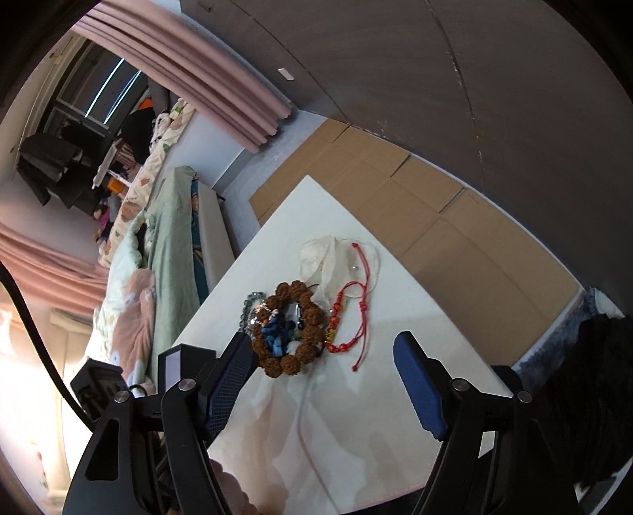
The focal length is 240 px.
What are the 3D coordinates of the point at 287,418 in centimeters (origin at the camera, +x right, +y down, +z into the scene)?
(-3.3, 14.7, 21.5)

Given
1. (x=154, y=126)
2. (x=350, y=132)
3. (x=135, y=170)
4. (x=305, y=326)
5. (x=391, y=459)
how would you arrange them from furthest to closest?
1. (x=135, y=170)
2. (x=154, y=126)
3. (x=350, y=132)
4. (x=305, y=326)
5. (x=391, y=459)

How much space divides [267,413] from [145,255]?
2.902 ft

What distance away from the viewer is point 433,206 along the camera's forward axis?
2.152ft

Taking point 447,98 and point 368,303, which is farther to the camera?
point 447,98

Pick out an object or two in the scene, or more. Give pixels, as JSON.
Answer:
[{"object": "red cord bracelet", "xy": [350, 317]}, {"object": "clear pouch", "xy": [332, 262]}]

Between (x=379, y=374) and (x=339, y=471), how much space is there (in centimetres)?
9.9

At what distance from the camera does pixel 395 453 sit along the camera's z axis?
144mm

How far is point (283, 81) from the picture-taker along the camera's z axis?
1.056 metres

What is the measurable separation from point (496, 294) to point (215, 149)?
5.671 ft

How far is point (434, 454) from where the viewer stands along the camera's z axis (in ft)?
0.412

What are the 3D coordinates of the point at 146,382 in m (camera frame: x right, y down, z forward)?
(-0.420, 0.264, 0.435)

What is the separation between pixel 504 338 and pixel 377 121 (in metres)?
0.812

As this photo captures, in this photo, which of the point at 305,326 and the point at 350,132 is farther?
the point at 350,132

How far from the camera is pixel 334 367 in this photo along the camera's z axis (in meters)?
0.205

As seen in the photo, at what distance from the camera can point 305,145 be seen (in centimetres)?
119.1

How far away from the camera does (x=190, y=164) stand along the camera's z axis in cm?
139.1

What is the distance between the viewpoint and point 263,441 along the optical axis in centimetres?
22.0
